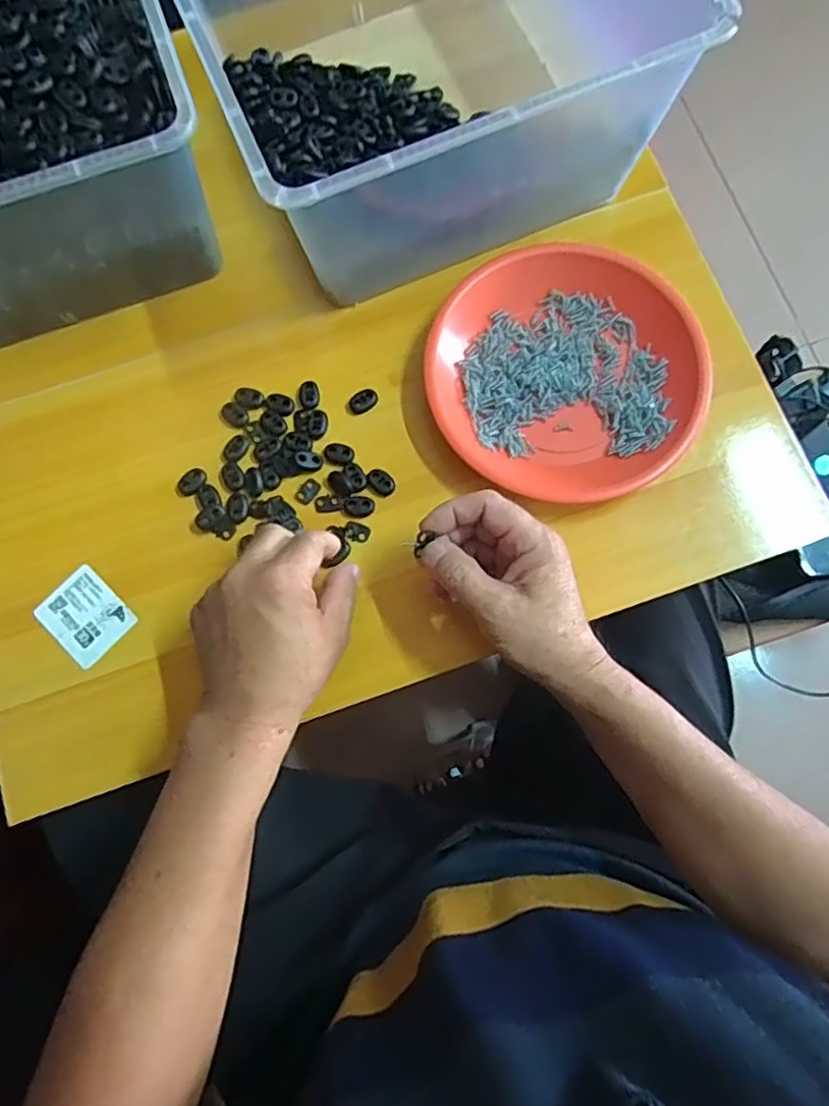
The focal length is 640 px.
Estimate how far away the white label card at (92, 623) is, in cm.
44.7
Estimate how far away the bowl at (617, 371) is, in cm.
46.0
